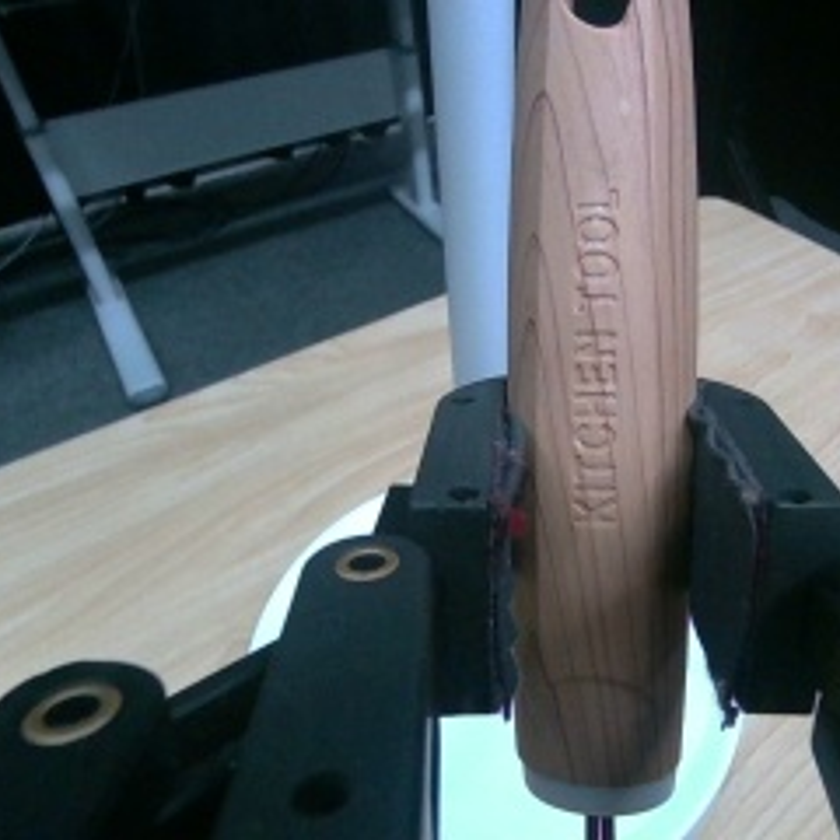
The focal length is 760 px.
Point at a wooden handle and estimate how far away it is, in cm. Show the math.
Position in the image: (596, 400)
Edges: (512, 407), (691, 407)
Span in the image = 691 − 512 = 179 px
Actual span ≈ 2.2 cm
Distance from the camera = focal length × actual span ÷ span in the image = 760 × 2.2 ÷ 179 = 9.3 cm
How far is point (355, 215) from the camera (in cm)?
176.2
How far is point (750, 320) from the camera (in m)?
0.518
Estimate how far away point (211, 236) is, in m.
1.695
